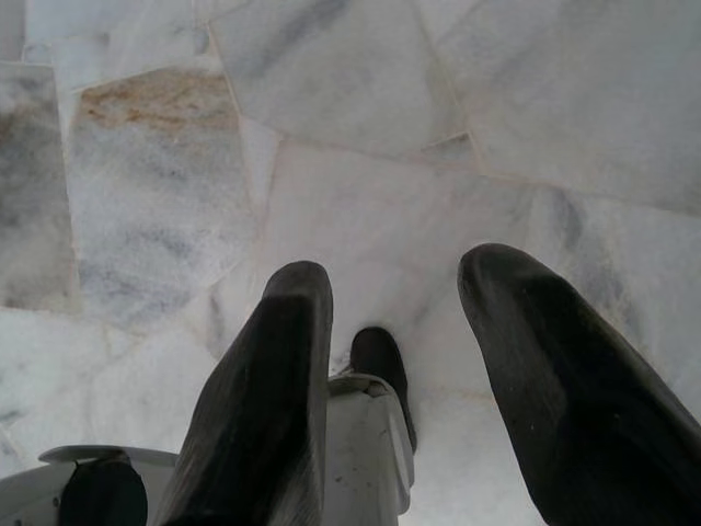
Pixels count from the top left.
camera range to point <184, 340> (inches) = 27
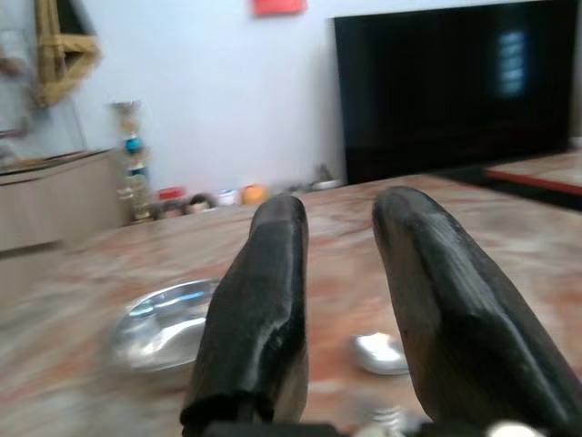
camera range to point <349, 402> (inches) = 10
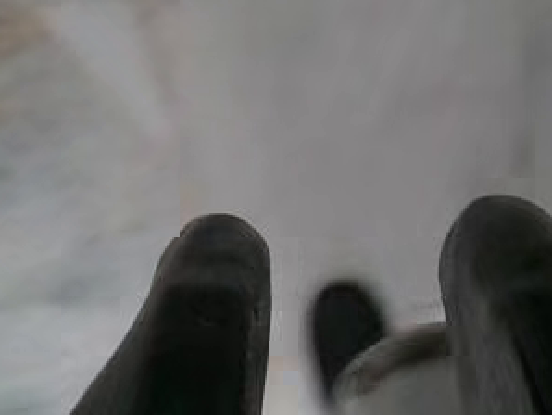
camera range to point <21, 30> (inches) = 24
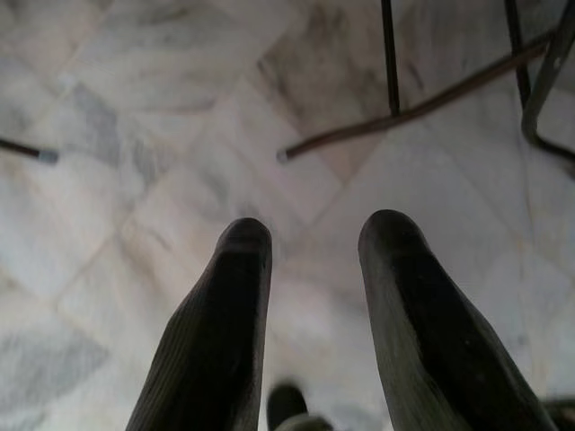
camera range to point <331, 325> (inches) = 26
